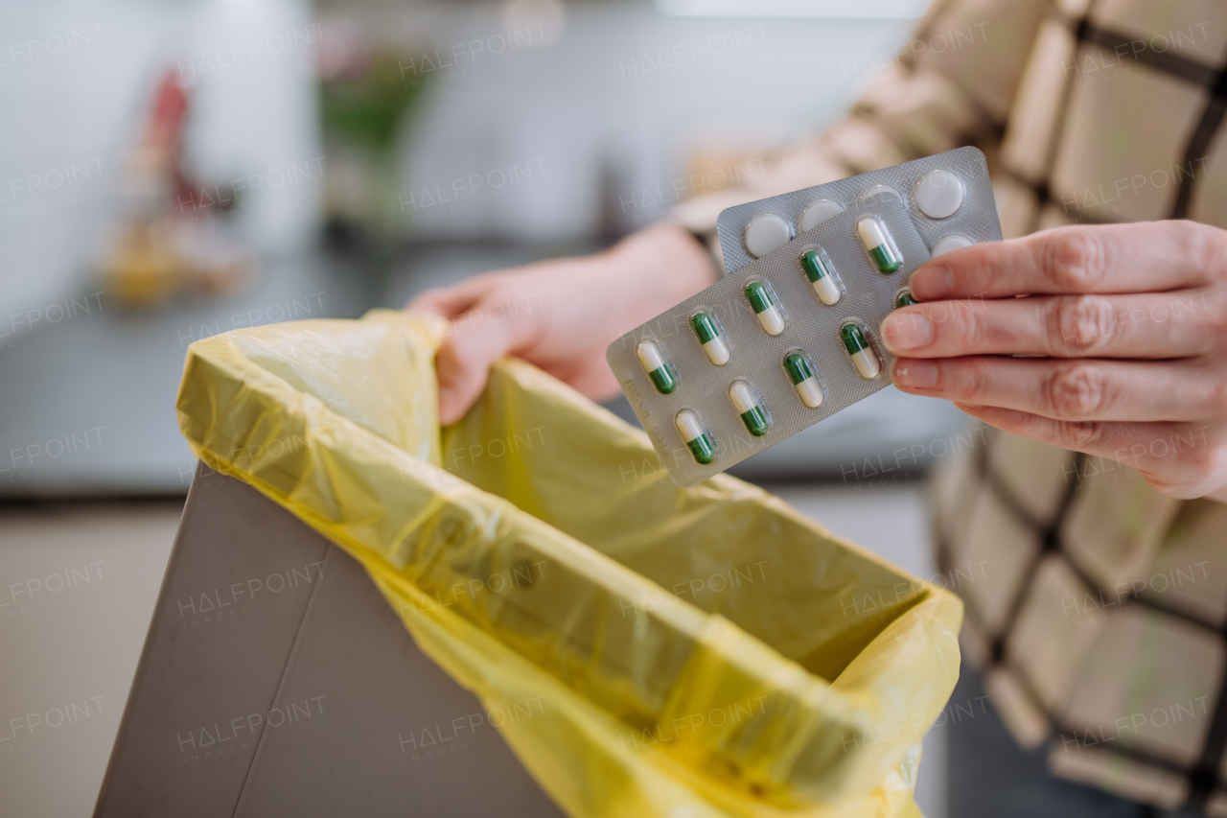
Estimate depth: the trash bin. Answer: 238 millimeters
